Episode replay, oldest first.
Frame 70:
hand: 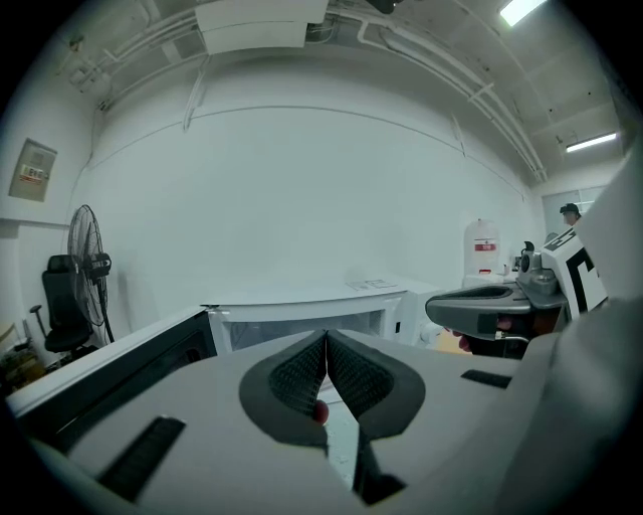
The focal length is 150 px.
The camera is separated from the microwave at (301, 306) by 21.6 centimetres.
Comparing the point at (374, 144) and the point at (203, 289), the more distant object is the point at (374, 144).
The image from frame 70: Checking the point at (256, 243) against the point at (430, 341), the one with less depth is the point at (430, 341).
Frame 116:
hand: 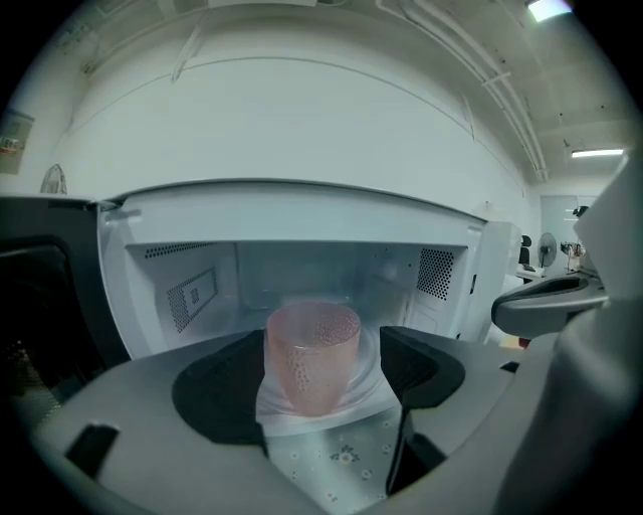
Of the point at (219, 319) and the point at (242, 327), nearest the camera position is the point at (219, 319).
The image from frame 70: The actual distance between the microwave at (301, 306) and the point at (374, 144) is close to 119.8 centimetres.
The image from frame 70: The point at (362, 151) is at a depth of 90.2 centimetres.
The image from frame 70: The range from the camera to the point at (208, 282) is 75.1 centimetres.
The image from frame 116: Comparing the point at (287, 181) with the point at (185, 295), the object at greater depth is the point at (185, 295).
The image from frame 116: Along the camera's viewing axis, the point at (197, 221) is 6.1 centimetres out.
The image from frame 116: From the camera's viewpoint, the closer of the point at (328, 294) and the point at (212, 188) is the point at (212, 188).
